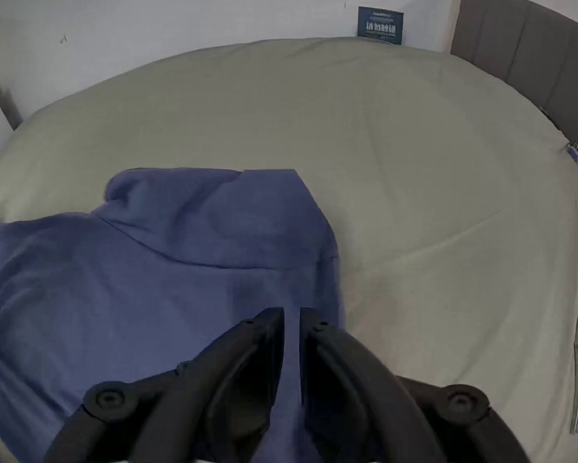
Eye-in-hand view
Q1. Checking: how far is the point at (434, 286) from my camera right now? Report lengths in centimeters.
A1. 14.6cm

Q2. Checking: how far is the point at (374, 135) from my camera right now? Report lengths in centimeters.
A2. 23.4cm

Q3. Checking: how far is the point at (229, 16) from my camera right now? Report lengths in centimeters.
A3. 52.5cm

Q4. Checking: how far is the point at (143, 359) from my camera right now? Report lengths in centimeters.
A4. 13.5cm

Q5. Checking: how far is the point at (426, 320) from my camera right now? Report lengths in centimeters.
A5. 13.4cm

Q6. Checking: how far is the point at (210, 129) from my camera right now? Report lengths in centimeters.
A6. 25.8cm

